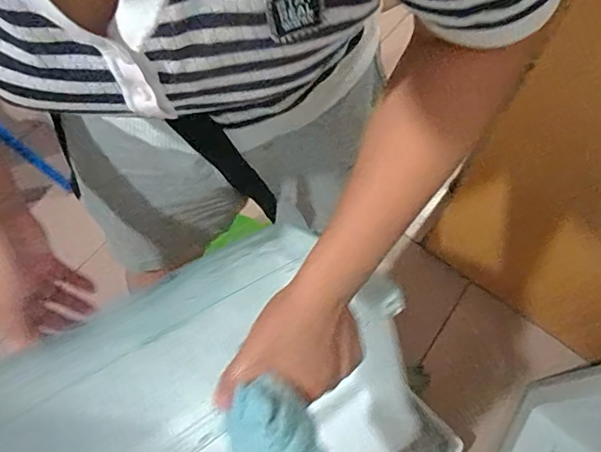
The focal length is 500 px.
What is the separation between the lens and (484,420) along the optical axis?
3.675 feet

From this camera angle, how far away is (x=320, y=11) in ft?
0.820

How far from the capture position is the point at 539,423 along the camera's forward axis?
0.990 meters

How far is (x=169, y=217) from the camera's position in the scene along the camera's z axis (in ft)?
2.101

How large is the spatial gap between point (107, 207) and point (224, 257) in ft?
0.531

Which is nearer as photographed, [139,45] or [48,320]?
[139,45]

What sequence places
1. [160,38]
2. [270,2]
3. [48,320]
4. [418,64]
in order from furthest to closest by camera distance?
[48,320], [418,64], [160,38], [270,2]

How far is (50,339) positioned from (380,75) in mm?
438

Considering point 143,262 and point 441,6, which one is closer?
point 441,6

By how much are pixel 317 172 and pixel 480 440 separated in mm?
826

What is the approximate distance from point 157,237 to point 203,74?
41.0cm

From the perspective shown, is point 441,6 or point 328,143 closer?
point 441,6

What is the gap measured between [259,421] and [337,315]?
0.093 meters

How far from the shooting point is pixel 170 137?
481 mm

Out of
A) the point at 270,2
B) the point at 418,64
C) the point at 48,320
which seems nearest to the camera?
the point at 270,2

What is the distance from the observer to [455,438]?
99.0 cm

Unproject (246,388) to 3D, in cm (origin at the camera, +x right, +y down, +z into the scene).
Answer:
(-3.5, 10.8, 34.2)

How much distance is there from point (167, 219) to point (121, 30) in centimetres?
40.4

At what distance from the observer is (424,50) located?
335 mm

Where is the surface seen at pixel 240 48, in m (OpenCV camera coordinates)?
(-0.033, -0.099, 0.274)

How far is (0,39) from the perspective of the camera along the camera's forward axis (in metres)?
0.270

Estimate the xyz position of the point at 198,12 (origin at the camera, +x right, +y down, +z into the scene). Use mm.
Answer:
(-50, -107, 248)

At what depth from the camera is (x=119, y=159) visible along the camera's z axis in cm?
55.6
